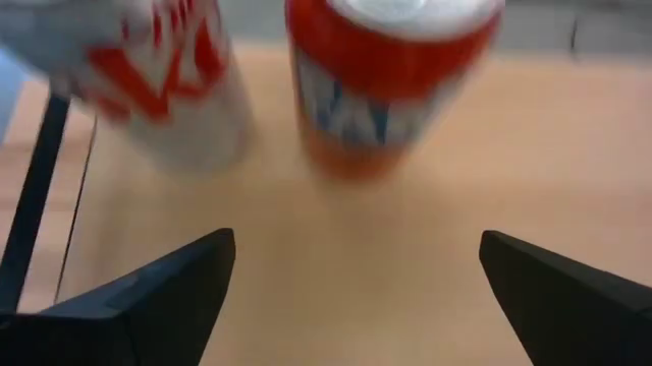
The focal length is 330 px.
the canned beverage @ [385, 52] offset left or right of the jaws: right 4 mm
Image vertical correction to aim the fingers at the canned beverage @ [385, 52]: up
